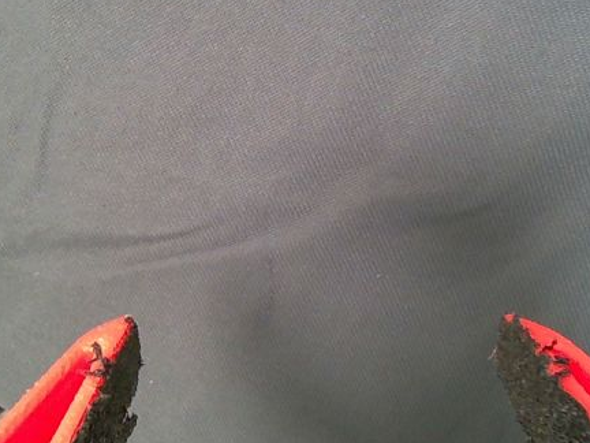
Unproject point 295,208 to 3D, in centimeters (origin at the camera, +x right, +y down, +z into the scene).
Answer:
(0.0, -0.4, 14.7)

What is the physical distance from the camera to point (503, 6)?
12.9 centimetres

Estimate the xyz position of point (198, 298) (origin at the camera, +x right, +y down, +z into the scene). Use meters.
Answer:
(-0.029, 0.023, 0.158)

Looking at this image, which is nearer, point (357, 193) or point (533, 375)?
point (533, 375)

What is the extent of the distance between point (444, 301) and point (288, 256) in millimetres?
46

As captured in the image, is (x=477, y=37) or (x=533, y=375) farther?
(x=477, y=37)

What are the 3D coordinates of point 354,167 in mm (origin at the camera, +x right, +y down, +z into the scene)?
(16, -15, 143)

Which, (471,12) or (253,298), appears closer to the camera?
(471,12)

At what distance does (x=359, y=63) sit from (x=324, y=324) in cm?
7.4

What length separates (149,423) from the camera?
6.75 inches

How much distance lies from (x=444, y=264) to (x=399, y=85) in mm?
50

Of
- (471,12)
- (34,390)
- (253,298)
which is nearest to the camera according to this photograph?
(34,390)

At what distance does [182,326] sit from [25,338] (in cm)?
5.4

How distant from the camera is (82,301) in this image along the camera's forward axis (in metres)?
0.16

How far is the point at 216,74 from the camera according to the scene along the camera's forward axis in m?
0.14

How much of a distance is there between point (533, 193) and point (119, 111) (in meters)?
0.11

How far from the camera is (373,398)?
0.16m

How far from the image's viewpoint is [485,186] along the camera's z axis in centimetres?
14.1

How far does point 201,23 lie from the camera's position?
5.38 inches

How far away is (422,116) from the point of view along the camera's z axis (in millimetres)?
138

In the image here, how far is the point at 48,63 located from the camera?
0.14 m

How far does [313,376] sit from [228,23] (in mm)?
104

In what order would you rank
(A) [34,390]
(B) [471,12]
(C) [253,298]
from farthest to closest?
(C) [253,298]
(B) [471,12]
(A) [34,390]
